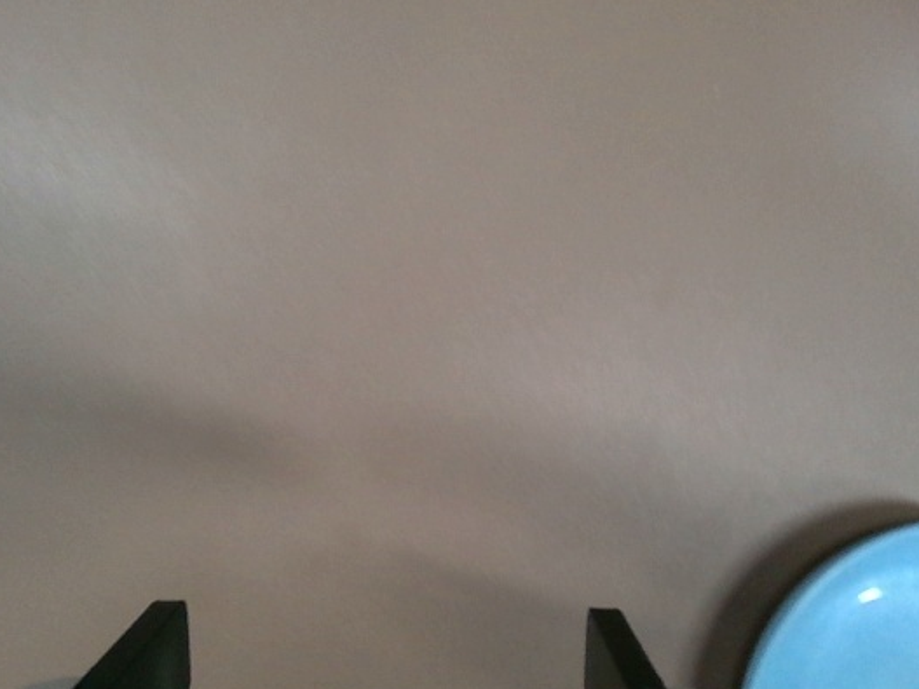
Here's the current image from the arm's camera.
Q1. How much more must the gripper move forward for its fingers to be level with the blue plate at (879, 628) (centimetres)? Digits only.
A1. 15.7

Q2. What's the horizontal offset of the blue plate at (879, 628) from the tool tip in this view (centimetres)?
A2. right: 22.9

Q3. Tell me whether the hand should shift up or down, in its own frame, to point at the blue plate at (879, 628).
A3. down

